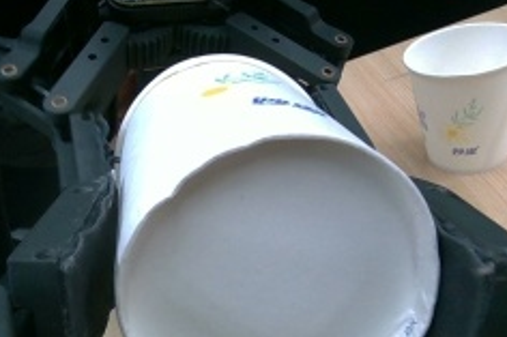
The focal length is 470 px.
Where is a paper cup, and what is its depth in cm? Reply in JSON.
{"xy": [276, 280], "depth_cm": 7.8}
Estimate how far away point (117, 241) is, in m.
0.088
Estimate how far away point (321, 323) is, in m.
0.080
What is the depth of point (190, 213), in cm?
7.4
